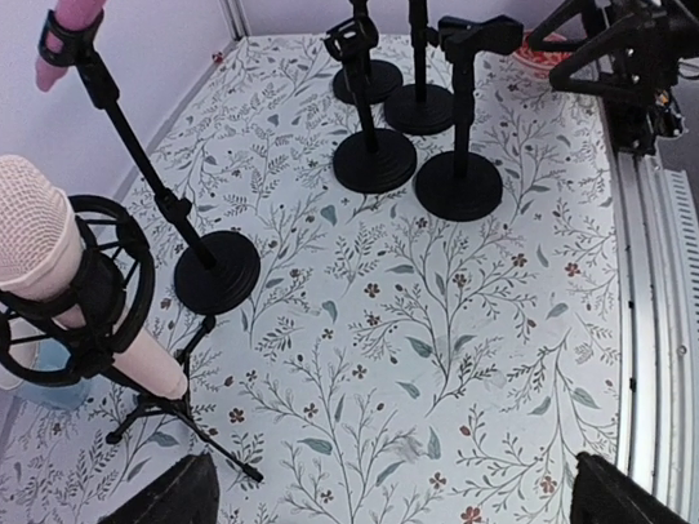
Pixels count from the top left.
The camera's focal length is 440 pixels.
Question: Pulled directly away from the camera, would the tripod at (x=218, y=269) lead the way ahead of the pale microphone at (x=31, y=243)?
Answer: yes

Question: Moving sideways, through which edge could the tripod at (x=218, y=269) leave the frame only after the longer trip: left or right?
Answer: right

